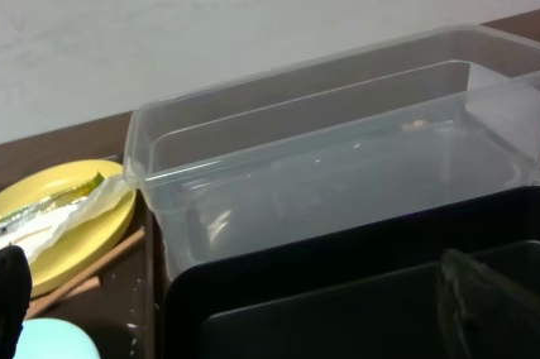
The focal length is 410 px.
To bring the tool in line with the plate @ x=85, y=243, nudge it left.
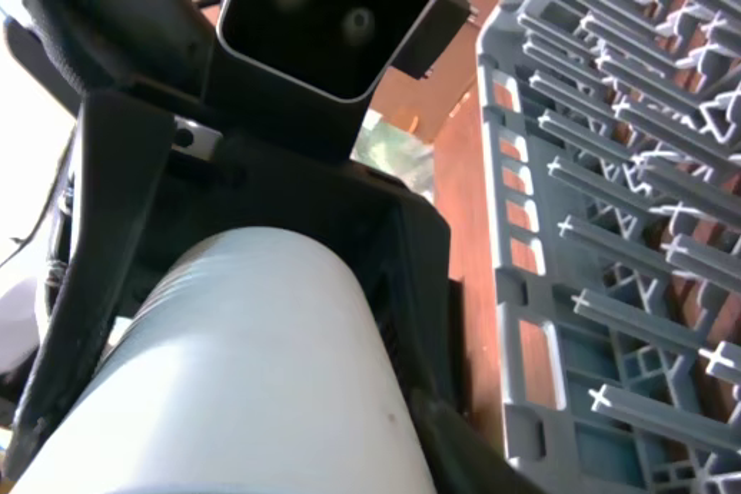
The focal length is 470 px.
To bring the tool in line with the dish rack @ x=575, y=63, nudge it right.
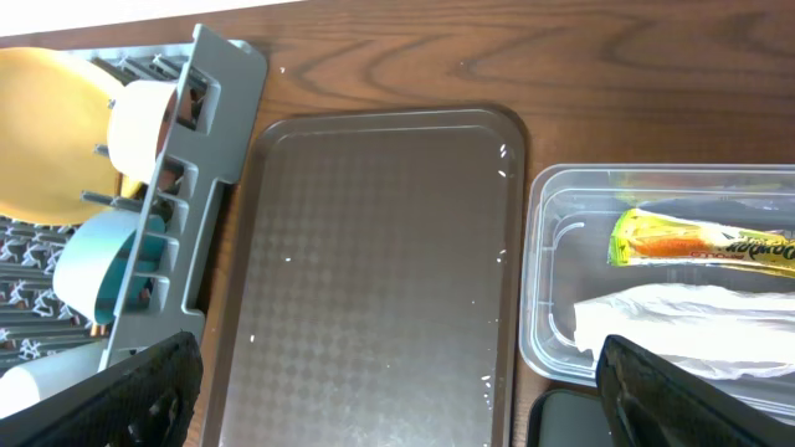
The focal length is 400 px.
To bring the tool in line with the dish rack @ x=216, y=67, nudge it left.
